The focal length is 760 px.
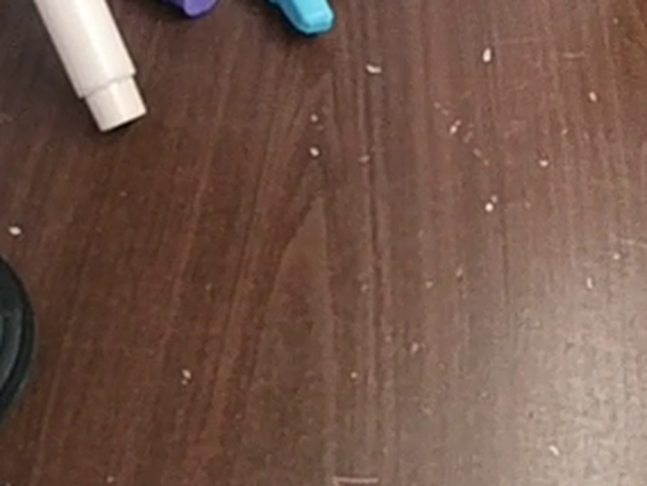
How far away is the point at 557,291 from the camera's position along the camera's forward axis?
35.1 centimetres

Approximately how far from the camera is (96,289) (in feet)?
1.09

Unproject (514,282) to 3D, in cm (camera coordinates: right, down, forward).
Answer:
(9.0, 1.8, 35.2)

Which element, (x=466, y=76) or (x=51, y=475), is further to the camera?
(x=466, y=76)

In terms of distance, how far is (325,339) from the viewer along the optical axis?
1.084 feet

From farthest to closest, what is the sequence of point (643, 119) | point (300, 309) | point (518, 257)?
point (643, 119) → point (518, 257) → point (300, 309)

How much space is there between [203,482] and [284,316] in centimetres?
8.1

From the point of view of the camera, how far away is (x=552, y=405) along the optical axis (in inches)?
12.70

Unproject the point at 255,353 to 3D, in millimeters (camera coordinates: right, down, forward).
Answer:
(-29, 47, 325)

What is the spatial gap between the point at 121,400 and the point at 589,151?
0.888 ft

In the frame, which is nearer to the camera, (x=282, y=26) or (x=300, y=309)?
(x=300, y=309)

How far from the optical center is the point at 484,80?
41.4cm

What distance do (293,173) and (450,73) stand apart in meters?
0.11

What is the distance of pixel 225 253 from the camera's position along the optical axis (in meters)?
0.35

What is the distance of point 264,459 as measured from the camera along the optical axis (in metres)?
0.30

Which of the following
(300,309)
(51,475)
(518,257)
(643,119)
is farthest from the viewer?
(643,119)

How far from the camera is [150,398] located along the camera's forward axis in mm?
311

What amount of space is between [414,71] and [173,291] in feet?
0.60

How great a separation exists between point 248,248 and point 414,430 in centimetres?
11.1

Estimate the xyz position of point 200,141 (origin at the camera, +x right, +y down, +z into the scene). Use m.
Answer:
(-0.061, -0.051, 0.379)

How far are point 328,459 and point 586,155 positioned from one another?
214mm

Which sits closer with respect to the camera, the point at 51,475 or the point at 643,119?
the point at 51,475

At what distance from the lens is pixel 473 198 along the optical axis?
1.227 feet
